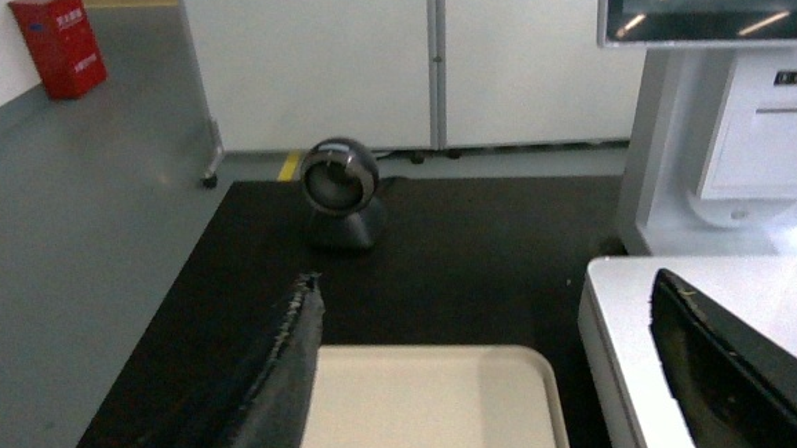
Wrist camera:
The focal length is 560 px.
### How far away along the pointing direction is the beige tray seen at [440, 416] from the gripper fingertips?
22.7 cm

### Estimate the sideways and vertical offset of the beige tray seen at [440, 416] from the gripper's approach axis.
0.2 cm left, then 35.8 cm down

